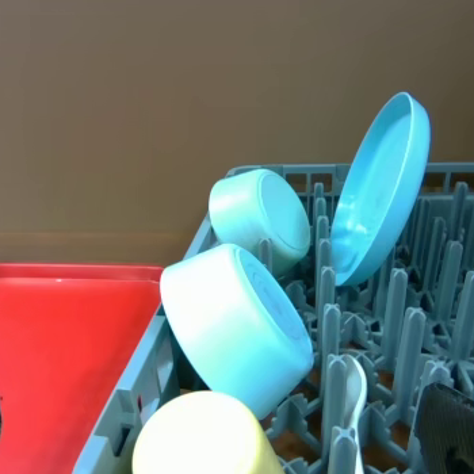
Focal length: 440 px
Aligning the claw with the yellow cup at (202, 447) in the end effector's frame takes 0.1 inches to the left and 3.1 inches down.
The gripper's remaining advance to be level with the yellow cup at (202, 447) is 2.2 inches.
